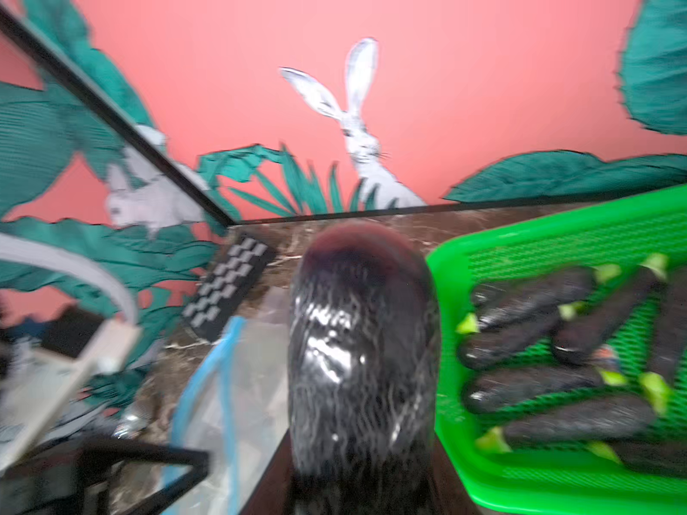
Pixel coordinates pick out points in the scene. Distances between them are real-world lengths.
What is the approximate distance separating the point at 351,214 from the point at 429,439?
1.991ft

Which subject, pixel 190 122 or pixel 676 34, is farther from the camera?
pixel 190 122

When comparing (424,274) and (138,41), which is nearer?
(424,274)

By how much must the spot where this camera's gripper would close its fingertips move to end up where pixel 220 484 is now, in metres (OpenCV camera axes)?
(-0.199, 0.284, 0.365)

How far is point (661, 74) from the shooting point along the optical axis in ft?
1.008

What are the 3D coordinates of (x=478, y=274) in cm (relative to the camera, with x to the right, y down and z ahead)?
(18.5, 2.3, 38.7)

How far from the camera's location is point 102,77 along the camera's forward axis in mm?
611

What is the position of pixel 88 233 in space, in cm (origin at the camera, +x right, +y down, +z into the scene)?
(-55.0, -4.7, 64.6)

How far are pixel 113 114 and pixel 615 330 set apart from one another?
37.70 inches

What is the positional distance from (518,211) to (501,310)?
192 mm

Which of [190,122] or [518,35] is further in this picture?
[190,122]

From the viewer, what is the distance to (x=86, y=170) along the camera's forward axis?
0.645 meters

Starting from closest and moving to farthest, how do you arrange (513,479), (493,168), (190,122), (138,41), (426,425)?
(426,425)
(513,479)
(493,168)
(138,41)
(190,122)

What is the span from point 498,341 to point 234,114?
1.892ft

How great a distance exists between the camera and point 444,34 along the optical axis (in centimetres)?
35.6

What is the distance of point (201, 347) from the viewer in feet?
2.140

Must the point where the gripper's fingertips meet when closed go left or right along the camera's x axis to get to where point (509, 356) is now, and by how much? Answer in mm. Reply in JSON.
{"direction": "right", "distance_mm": 195}

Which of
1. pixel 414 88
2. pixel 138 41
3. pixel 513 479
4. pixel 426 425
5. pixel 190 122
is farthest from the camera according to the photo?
pixel 190 122

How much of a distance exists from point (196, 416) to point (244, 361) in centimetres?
12.8

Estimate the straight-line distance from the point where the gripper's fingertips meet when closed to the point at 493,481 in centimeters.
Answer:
26.0

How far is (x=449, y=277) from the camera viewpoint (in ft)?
1.243

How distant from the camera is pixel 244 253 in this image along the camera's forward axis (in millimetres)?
699

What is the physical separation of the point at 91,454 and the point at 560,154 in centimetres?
57.9

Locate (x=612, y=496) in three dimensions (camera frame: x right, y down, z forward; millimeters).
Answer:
(213, 176, 215)

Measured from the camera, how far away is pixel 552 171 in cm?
43.8

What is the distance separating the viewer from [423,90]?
0.415m

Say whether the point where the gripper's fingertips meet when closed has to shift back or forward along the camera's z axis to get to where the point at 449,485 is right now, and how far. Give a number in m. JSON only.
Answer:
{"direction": "back", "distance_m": 0.030}
